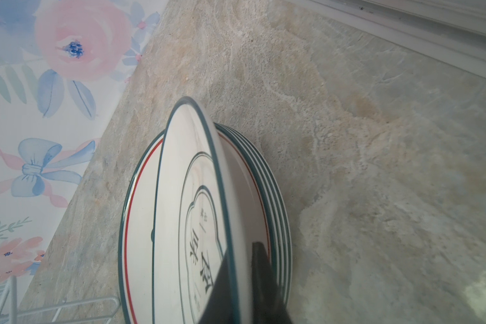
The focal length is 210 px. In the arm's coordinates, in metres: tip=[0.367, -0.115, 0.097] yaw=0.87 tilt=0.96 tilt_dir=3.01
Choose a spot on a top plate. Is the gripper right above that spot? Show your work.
Top plate: pixel (193, 206)
Where the gripper would land: (310, 233)
Error right in the image ≈ -0.070 m
Error up in the image ≈ 0.018 m
Image right, in the arm's axes = (cos(yaw), sin(yaw)) = (cos(0.87), sin(0.87)) = (0.645, 0.764)
Image up, in the arm's axes = (-sin(yaw), cos(yaw)) = (-0.764, 0.645)
Move = error right × image right + error up × image up = -0.070 × (0.645, 0.764) + 0.018 × (-0.764, 0.645) = (-0.059, -0.042) m
Goal = tip + move = (0.367, -0.115) + (-0.059, -0.042) = (0.308, -0.157) m
Distance to move = √((-0.059)² + (-0.042)²) = 0.072 m
Lined up (within 0.02 m)? 0.072 ≥ 0.02, so no
